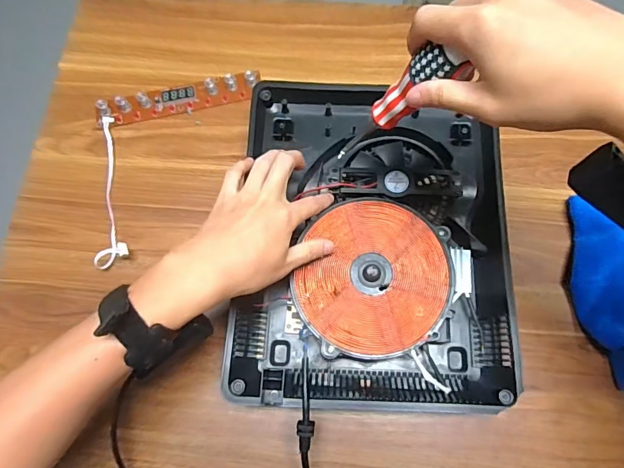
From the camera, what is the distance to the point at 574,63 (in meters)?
0.224

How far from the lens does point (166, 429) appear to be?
1.482ft

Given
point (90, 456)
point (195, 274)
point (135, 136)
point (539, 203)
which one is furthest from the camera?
point (135, 136)

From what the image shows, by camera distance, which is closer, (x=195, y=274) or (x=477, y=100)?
(x=477, y=100)

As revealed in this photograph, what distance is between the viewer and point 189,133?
1.799 feet

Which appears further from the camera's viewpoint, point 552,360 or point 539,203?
point 539,203

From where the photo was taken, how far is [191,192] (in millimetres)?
525

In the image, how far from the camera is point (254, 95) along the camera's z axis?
1.626 ft

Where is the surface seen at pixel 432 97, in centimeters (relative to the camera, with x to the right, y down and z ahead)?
(7.9, -9.0, 28.7)

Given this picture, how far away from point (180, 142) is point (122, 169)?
74 millimetres

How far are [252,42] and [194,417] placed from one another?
467mm

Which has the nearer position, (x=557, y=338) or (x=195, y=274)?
(x=195, y=274)

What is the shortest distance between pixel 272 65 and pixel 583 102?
0.436 meters

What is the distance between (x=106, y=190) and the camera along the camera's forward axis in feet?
1.725

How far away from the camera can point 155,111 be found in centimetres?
55.5

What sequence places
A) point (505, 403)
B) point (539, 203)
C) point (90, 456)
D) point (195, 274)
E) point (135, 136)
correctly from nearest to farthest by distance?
1. point (195, 274)
2. point (505, 403)
3. point (90, 456)
4. point (539, 203)
5. point (135, 136)

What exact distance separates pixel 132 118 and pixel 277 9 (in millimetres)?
242

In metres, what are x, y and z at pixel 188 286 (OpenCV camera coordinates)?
(-0.092, 0.039, 0.331)

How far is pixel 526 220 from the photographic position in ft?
1.590

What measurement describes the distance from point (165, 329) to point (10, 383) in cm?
10.3

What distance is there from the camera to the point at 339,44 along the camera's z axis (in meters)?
0.580

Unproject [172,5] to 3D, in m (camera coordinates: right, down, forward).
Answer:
(-0.190, -0.313, 0.609)

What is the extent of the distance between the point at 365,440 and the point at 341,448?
0.025 meters
